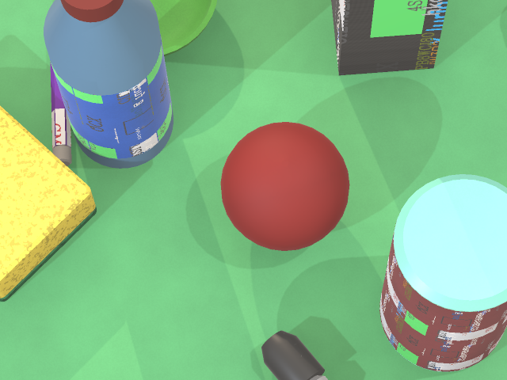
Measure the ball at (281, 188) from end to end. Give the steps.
Physical size ~ 6.5 cm
Opposite edges: (239, 231), (330, 141)
Size in the image = sqrt((330 - 239)**2 + (231 - 141)**2) = 128 px
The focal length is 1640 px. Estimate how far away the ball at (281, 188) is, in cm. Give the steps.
Depth = focal length * physical size / size in the image = 1640 * 6.5 / 128 = 83.3 cm
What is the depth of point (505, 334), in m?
0.857
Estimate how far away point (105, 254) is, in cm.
87.5
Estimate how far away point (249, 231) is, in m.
0.836
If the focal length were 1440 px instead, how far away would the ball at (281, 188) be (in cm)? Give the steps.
Depth = focal length * physical size / size in the image = 1440 * 6.5 / 128 = 73.1 cm
